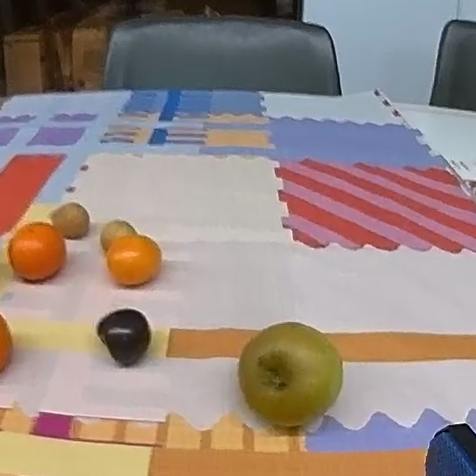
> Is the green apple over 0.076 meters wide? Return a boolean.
false
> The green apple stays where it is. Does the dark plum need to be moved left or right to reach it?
right
